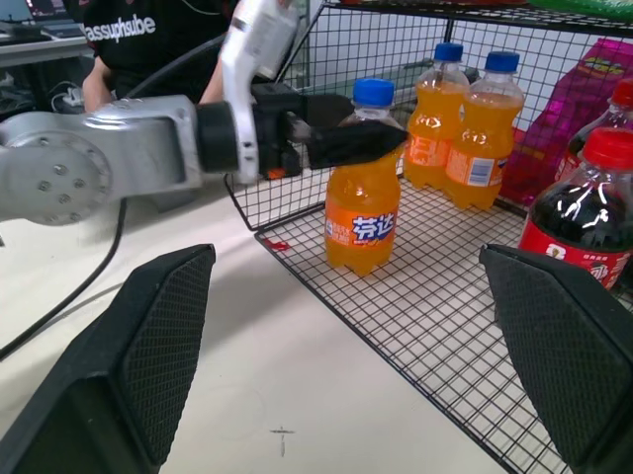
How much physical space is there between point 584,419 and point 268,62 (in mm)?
224

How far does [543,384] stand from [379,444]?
0.593ft

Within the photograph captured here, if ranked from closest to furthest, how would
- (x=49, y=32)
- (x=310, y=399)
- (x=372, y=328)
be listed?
(x=310, y=399) < (x=372, y=328) < (x=49, y=32)

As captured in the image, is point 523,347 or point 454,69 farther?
point 454,69

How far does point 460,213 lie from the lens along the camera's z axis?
0.43 meters

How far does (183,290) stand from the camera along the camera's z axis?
0.08 metres

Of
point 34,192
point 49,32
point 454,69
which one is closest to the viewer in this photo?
point 34,192

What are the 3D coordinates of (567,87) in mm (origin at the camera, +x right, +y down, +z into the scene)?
(282, -164, 425)

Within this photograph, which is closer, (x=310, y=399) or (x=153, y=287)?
(x=153, y=287)

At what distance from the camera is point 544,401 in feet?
0.25

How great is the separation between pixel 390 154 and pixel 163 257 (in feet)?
0.72

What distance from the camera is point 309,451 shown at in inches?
8.89

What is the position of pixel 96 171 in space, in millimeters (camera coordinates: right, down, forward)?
(-115, -35, 207)

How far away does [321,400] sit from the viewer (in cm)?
25.2

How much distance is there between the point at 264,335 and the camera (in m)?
0.29

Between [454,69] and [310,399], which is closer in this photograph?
[310,399]

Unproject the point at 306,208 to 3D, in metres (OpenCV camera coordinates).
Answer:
(-0.006, -0.030, 0.432)

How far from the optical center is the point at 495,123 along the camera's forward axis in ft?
1.24

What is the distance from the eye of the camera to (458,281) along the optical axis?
1.129 ft

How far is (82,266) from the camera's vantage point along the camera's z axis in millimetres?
359

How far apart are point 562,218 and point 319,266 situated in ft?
0.64

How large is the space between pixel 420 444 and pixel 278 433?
85mm

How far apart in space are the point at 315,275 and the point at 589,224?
0.678ft
